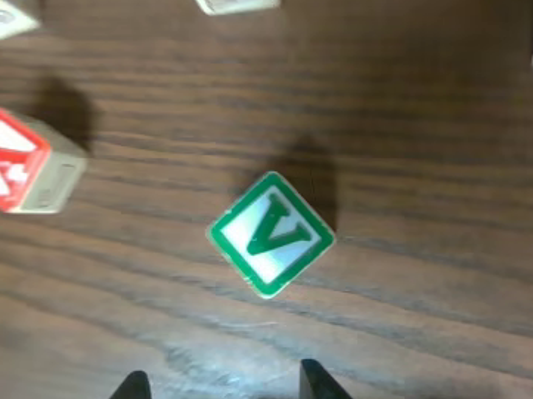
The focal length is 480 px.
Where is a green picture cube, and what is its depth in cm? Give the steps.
Position in the image: (269, 234)
Endpoints: (236, 266), (306, 203)
Apparent size = sqrt((306 - 236)^2 + (266 - 203)^2) = 94 px
True size: about 2.9 cm
Distance from the camera = focal length * true size / apparent size = 480 * 2.9 / 94 = 14.8 cm
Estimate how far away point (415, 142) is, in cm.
16.6
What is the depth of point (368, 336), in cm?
17.2
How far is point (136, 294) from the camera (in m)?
0.193
